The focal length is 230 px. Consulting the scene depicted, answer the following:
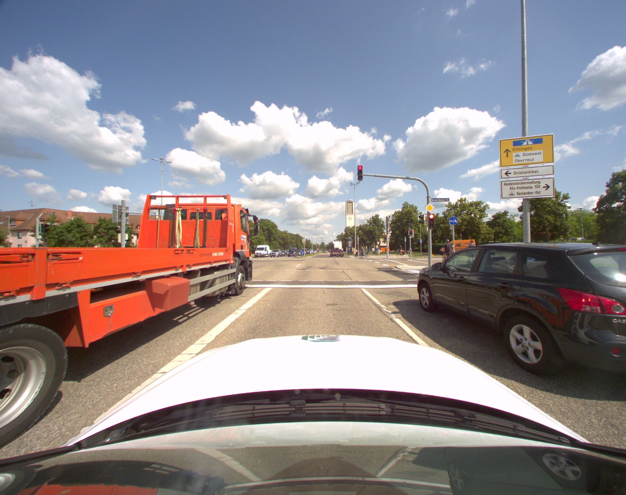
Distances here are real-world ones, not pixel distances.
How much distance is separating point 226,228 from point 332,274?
733 cm

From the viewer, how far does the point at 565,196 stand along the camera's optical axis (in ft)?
115

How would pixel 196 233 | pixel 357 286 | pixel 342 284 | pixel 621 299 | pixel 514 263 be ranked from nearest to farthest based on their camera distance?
1. pixel 621 299
2. pixel 514 263
3. pixel 196 233
4. pixel 357 286
5. pixel 342 284

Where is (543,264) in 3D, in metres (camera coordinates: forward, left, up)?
(2.81, -2.72, -0.21)

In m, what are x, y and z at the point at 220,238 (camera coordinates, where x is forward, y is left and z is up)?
(6.69, 2.78, 0.21)

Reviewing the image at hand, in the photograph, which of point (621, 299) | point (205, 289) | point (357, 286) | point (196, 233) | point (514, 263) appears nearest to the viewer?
point (621, 299)

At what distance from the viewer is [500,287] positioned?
3.26 m

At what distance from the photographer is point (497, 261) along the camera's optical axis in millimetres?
3897

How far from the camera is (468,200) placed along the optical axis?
4071 cm

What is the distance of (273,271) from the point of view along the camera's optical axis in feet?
46.9

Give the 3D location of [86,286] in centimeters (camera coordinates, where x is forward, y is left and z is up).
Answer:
(251, 248, -42)

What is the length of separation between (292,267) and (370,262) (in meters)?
7.44

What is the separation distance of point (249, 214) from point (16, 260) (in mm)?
5336

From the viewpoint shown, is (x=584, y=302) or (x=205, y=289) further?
(x=205, y=289)

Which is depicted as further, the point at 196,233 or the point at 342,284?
the point at 342,284

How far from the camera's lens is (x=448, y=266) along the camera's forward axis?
189 inches

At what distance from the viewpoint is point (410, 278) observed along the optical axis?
10669 millimetres

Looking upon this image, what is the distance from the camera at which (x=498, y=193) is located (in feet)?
33.2

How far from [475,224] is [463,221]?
1.89m

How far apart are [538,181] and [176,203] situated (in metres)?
13.7

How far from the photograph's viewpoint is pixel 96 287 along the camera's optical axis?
263cm

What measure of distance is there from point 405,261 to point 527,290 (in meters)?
18.8

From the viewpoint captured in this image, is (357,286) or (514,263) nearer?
(514,263)
